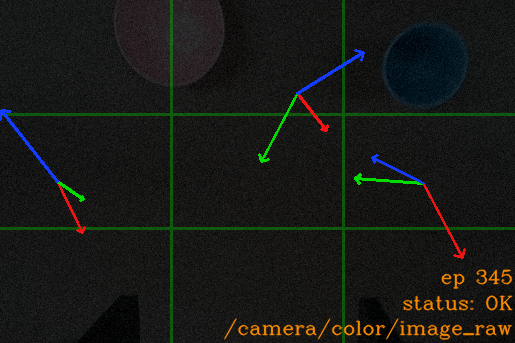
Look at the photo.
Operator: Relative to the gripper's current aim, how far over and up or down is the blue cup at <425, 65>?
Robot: Right by 20.0 cm / up by 15.5 cm
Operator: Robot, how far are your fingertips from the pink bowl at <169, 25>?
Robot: 42.8 cm
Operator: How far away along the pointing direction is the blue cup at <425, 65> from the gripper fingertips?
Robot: 32.4 cm
